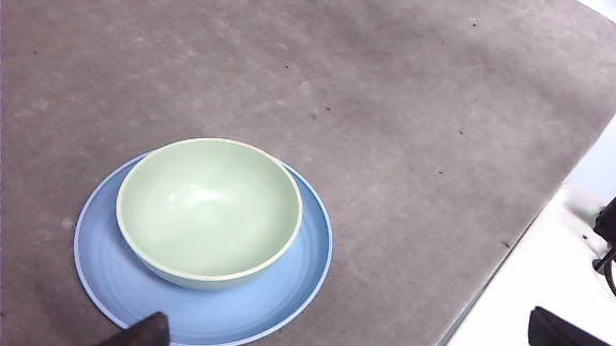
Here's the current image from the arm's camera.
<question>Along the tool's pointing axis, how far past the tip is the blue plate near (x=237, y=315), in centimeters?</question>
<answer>22.2</answer>
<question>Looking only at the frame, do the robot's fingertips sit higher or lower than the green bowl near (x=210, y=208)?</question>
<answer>lower</answer>
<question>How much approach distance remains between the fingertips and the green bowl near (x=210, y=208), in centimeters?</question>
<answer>30.4</answer>
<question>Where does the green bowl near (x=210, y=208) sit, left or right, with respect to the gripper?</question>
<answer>left</answer>
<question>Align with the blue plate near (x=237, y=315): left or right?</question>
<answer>left</answer>
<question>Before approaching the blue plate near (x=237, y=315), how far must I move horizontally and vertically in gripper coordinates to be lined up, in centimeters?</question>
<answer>9.0 to the left, then 14.2 down</answer>
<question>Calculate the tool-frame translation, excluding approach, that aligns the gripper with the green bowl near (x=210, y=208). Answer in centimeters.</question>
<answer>12.7 to the left, then 8.4 down</answer>
